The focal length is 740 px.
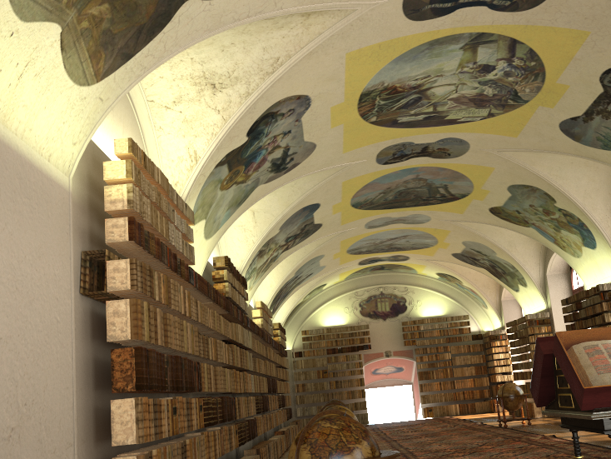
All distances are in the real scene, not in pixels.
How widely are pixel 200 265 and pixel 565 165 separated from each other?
32.8ft

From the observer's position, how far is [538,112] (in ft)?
52.6

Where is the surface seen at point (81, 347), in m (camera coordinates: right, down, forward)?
(-2.51, 1.32, 8.38)

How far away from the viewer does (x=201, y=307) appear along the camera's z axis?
12676mm

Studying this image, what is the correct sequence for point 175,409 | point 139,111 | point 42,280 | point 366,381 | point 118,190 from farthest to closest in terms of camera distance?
point 366,381, point 139,111, point 175,409, point 118,190, point 42,280

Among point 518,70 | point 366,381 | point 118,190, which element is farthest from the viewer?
point 366,381

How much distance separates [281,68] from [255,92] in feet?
1.92

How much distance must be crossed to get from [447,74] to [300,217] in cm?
806

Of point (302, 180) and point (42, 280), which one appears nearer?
point (42, 280)

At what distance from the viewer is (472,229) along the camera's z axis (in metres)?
26.9

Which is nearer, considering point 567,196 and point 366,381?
point 567,196

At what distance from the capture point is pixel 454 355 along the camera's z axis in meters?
37.1

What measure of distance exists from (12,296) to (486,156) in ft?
49.0

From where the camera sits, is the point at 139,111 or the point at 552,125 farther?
the point at 552,125

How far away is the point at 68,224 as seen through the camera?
809cm

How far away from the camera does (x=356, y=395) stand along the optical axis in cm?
3607

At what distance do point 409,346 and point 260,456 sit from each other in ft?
74.2

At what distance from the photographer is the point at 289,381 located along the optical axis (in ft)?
115

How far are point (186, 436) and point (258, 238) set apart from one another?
8.95 metres

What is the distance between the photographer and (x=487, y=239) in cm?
2736

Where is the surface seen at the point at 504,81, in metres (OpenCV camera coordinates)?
(4.01, -3.00, 14.77)

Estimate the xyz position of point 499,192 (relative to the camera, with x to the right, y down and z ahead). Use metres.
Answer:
(5.84, -1.13, 21.93)

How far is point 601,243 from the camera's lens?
818 inches
